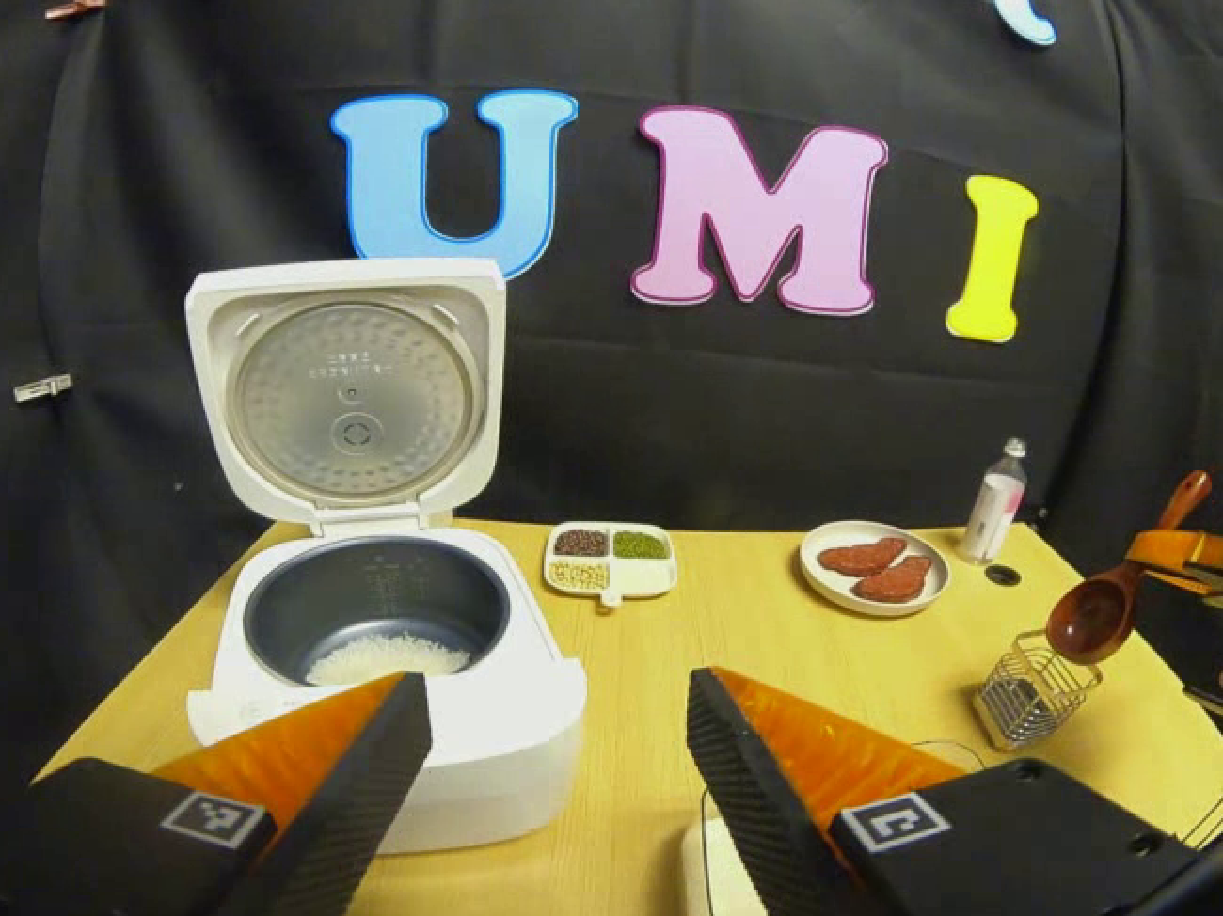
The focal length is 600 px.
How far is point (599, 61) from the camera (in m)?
0.669
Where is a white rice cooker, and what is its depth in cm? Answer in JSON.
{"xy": [488, 742], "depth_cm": 25.5}
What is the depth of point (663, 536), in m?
0.756
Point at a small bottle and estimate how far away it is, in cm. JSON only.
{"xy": [998, 501], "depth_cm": 61.7}
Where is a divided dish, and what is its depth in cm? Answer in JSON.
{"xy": [610, 559], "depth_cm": 70.3}
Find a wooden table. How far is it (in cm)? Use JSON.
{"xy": [644, 678], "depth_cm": 50.4}
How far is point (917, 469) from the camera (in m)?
0.825
